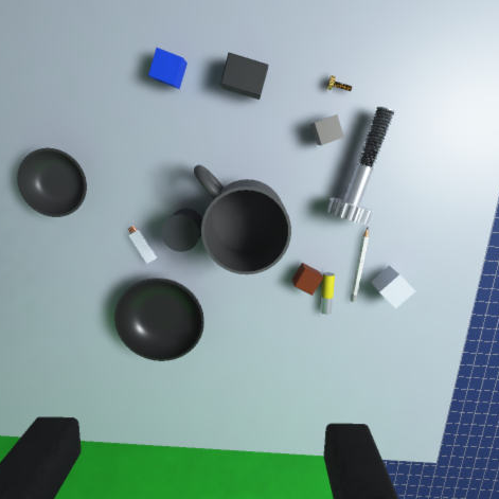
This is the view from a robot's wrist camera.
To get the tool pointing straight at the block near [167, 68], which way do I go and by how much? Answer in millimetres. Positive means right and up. -75, 148
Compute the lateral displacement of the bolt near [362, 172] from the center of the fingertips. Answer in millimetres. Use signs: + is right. 128
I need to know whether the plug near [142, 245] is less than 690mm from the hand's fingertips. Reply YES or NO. YES
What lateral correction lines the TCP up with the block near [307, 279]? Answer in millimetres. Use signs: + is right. 74
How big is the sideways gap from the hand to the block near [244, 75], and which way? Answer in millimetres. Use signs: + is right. 2
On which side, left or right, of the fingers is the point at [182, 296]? left
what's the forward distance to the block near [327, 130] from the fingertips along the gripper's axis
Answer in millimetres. 349
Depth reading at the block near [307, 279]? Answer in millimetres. 456
